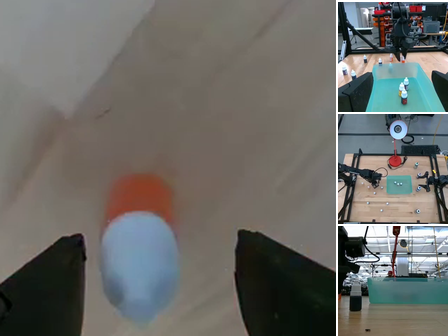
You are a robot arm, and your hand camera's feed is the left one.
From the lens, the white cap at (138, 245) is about 11 centimeters away.
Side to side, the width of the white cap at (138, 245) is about 2 centimeters.
